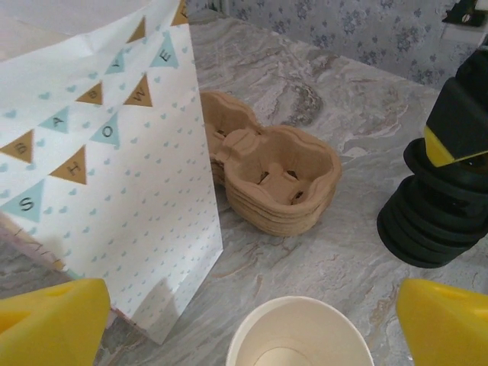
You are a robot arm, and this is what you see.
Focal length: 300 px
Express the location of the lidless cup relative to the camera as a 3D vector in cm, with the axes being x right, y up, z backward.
(4.3, -12.7, -24.8)
